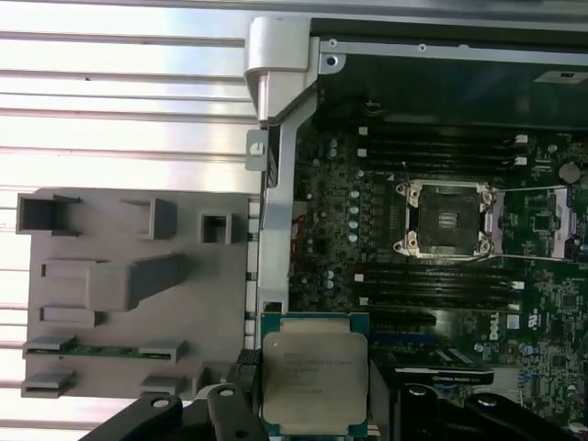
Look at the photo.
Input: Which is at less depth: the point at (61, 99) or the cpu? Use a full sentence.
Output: From the camera's viewpoint, the closer of the point at (61, 99) and the cpu is the cpu.
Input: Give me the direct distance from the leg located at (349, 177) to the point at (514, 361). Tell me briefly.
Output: The camera can't see the leg from here.
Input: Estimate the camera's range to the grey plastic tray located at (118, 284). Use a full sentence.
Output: The estimated depth of the grey plastic tray located at (118, 284) from the camera is 0.224 m.
